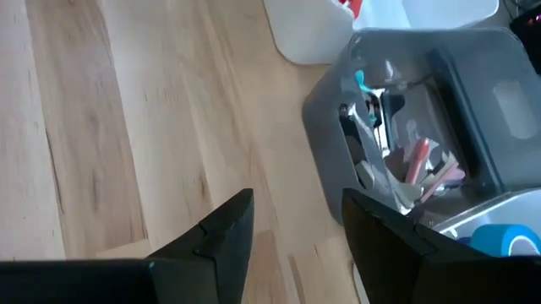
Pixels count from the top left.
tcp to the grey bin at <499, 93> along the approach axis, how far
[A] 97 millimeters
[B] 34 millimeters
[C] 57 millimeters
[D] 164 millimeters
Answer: [D]
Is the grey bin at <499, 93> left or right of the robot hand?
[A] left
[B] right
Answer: [B]
